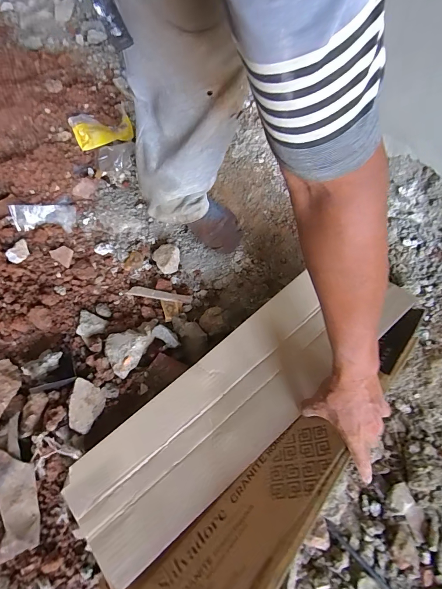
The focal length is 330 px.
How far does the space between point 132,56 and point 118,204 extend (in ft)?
1.19

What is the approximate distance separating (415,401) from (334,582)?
12.45 inches

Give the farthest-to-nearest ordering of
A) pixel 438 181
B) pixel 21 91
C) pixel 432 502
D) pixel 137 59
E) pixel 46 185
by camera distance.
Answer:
pixel 21 91, pixel 46 185, pixel 438 181, pixel 432 502, pixel 137 59

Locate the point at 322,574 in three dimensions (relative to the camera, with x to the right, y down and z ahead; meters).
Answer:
(0.148, 0.406, 0.474)

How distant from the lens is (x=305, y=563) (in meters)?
0.49

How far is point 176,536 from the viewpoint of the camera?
44.6 cm

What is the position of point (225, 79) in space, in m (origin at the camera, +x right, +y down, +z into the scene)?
(0.005, -0.261, 0.397)

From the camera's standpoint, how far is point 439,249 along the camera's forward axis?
70.7 centimetres

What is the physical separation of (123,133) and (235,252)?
430mm

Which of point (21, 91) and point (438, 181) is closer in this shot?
point (438, 181)

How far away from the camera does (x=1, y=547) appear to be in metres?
0.45

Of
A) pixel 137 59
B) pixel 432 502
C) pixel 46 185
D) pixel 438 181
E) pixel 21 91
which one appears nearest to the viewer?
pixel 137 59

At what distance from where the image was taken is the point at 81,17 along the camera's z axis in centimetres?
99.5

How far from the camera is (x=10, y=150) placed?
80.4 cm

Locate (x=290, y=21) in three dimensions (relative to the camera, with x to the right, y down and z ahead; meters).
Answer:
(0.039, -0.153, 0.184)

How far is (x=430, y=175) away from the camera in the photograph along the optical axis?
2.151ft

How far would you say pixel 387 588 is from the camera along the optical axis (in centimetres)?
45.8

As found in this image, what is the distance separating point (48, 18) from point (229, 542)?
1406 millimetres

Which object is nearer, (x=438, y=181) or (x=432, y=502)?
(x=432, y=502)

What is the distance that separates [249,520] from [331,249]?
1.205 feet

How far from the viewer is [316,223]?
0.29m

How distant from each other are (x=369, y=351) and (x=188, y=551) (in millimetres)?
349

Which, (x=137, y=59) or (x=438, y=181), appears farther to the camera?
(x=438, y=181)
